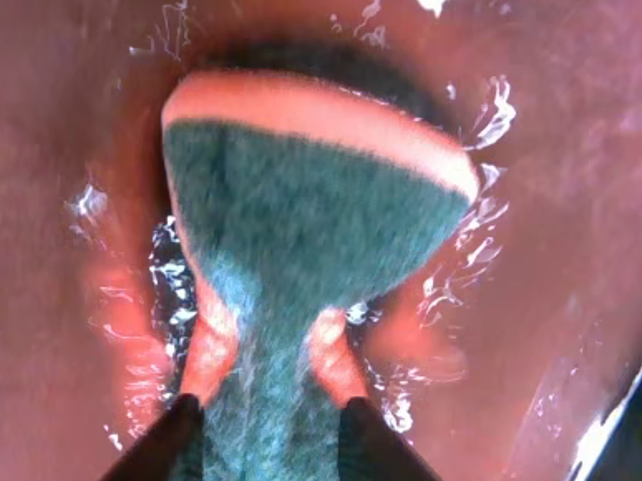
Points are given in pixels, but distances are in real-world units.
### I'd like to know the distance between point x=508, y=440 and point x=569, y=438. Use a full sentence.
In the real scene, point x=508, y=440 and point x=569, y=438 are separated by 0.6 inches, point to point.

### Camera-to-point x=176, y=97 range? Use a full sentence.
The picture puts point x=176, y=97 at a depth of 3.5 inches.

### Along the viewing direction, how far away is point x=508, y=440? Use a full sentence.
In this image, the depth of point x=508, y=440 is roughly 5.6 inches.

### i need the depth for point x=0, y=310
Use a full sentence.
In camera coordinates, point x=0, y=310 has a depth of 4.8 inches.

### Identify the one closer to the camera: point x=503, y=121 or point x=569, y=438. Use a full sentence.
Weighing point x=503, y=121 against point x=569, y=438 for camera distance, the nearer is point x=503, y=121.

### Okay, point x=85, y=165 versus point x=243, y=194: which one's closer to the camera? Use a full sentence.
Between point x=85, y=165 and point x=243, y=194, the one closer to the camera is point x=243, y=194.

